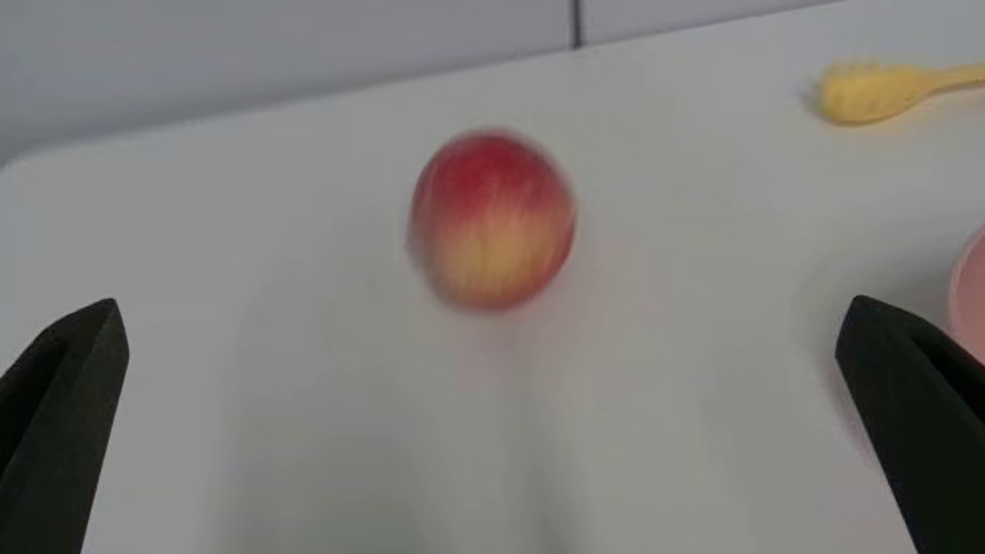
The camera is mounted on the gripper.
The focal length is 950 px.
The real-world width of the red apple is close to 2.7 inches.
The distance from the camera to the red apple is 15.2 inches.
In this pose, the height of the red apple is 2.8 inches.
